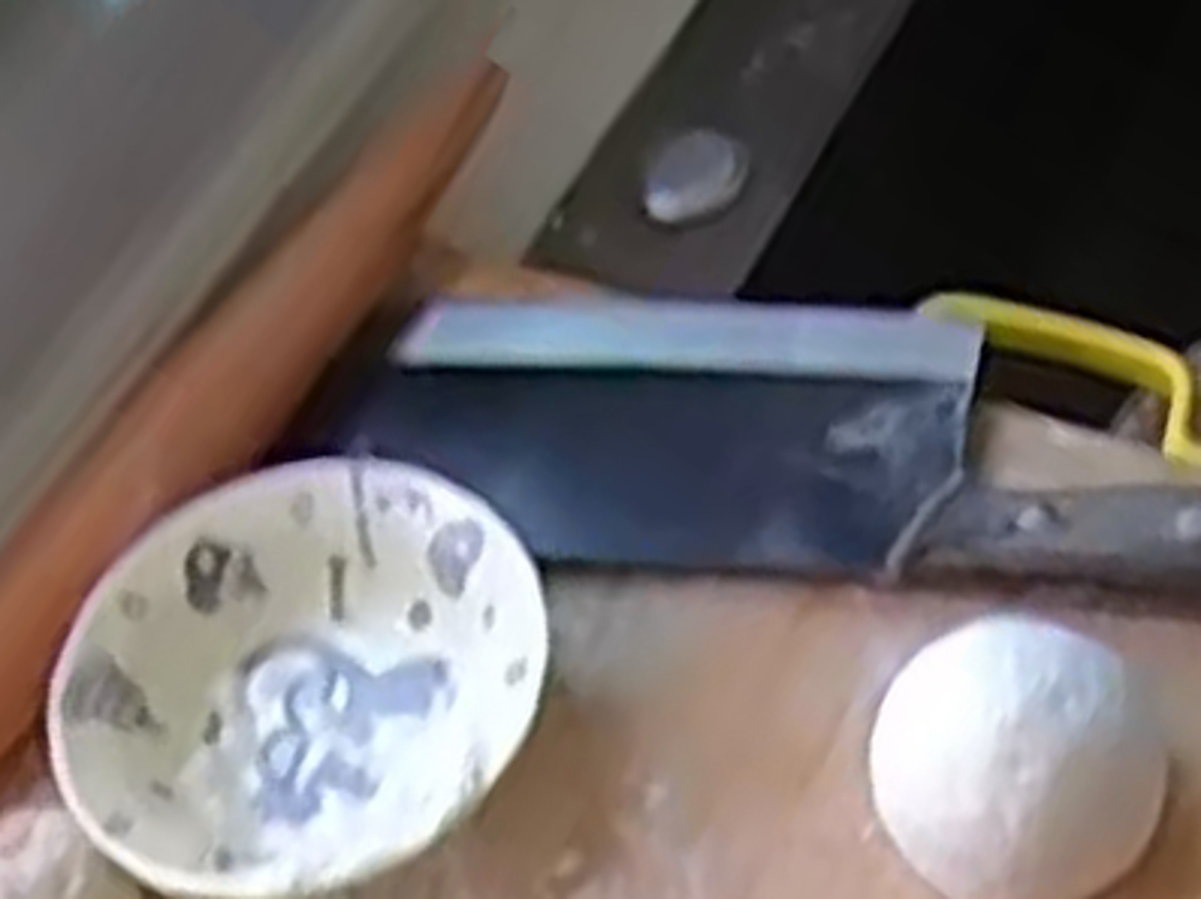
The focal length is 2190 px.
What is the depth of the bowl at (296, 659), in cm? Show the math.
Edge pixels: (50, 678), (549, 678)
Real size ≈ 11.4 cm
Size in the image = 549 − 50 = 499 px
Depth = focal length × real size / size in the image = 2190 × 11.4 / 499 = 50.0 cm
